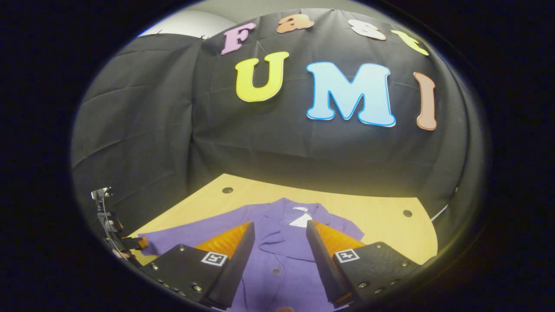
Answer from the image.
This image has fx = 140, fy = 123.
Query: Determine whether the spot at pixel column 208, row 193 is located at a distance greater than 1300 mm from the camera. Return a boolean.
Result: False
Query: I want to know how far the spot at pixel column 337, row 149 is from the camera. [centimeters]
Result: Approx. 50.9 cm.
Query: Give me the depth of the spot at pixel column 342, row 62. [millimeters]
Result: Approx. 388 mm.
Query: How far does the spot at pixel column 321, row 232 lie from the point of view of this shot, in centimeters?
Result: Approx. 11.9 cm.
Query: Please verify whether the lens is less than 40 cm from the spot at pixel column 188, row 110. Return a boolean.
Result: False
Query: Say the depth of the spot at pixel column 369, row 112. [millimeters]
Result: Approx. 404 mm.
